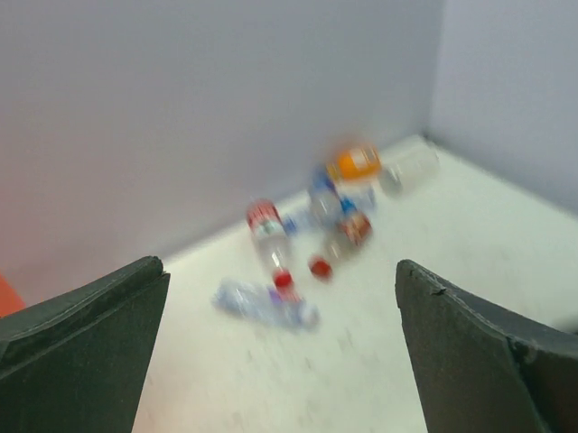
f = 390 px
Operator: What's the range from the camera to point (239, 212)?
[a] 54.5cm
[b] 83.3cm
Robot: [b] 83.3cm
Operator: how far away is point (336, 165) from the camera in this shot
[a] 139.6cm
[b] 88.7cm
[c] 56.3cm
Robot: [b] 88.7cm
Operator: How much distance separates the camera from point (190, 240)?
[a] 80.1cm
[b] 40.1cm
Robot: [a] 80.1cm
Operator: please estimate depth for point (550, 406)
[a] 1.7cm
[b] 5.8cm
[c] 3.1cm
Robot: [b] 5.8cm
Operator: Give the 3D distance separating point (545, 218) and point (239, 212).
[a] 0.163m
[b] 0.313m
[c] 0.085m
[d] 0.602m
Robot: [d] 0.602m
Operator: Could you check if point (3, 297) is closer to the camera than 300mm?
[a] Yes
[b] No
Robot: [b] No
